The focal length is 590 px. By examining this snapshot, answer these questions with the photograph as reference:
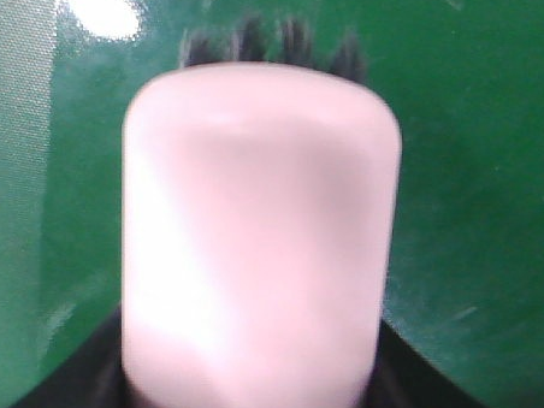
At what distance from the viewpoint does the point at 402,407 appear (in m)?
0.091

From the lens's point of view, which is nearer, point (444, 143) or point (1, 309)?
point (444, 143)

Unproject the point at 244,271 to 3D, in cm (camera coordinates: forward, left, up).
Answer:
(9.0, 0.4, -1.0)

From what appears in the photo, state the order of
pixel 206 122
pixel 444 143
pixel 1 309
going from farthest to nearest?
pixel 1 309
pixel 444 143
pixel 206 122

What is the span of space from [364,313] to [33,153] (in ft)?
0.543

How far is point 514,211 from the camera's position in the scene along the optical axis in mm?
226

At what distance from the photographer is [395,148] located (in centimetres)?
9.5

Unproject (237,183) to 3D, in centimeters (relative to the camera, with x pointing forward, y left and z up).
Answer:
(8.7, 0.5, 0.3)

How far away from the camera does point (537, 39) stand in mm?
208

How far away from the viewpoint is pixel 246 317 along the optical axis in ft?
0.298

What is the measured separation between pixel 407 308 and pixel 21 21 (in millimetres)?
180

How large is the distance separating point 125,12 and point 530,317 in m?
0.190

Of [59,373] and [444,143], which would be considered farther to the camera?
[444,143]

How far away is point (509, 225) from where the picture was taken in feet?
0.748

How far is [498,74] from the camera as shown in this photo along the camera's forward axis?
21.1cm

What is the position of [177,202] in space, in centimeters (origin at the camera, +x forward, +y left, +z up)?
(8.8, 1.4, 0.0)

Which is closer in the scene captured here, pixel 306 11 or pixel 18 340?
pixel 306 11

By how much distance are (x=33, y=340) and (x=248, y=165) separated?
0.194m

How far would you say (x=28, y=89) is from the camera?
0.214 m

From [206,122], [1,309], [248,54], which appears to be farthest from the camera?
[1,309]

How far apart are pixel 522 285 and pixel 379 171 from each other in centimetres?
16.7

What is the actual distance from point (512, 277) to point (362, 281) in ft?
0.522

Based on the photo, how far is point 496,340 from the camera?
0.243 m
